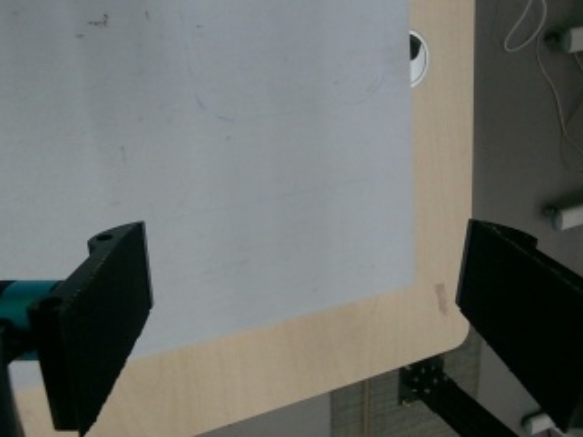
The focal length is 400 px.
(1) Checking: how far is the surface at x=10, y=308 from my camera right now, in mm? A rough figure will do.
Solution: The surface at x=10, y=308 lies at roughly 68 millimetres from the camera.
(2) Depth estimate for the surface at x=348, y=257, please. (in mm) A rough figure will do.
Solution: As far as I can tell, the surface at x=348, y=257 is 407 millimetres from the camera.
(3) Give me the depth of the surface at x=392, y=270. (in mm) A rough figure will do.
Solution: The distance from the camera to the surface at x=392, y=270 is 433 millimetres.
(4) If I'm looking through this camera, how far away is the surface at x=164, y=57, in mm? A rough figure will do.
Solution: In this image, the depth of the surface at x=164, y=57 is roughly 300 millimetres.
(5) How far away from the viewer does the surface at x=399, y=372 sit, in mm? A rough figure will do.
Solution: The surface at x=399, y=372 appears at a camera distance of 1479 millimetres.
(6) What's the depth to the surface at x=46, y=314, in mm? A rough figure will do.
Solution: The surface at x=46, y=314 is at a depth of 62 millimetres.
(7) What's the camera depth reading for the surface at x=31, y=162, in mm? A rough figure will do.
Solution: From the lens, the surface at x=31, y=162 is about 283 millimetres away.
